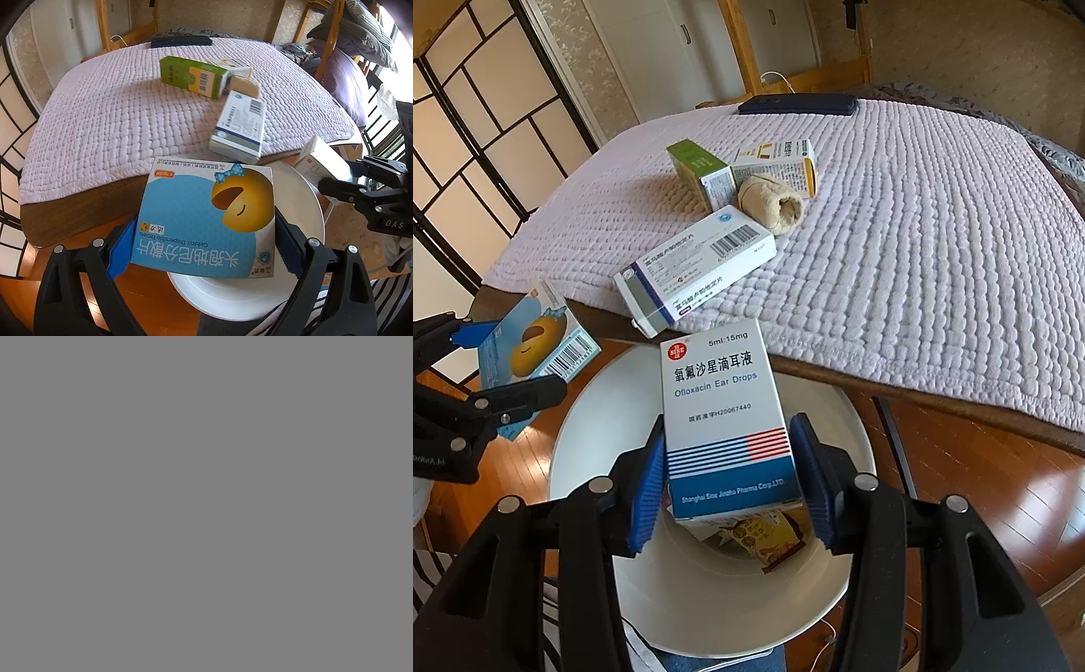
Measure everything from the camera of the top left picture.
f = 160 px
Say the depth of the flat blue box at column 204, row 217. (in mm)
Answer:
That's 95 mm.
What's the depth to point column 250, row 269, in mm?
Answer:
Its depth is about 77 mm.
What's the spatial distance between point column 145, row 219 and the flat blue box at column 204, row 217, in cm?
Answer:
I'd say 3.7 cm.
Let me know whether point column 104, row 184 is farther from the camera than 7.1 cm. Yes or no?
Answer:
Yes.
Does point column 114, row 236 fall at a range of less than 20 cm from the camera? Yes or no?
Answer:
Yes.
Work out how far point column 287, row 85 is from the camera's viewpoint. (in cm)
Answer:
Roughly 30.3 cm.
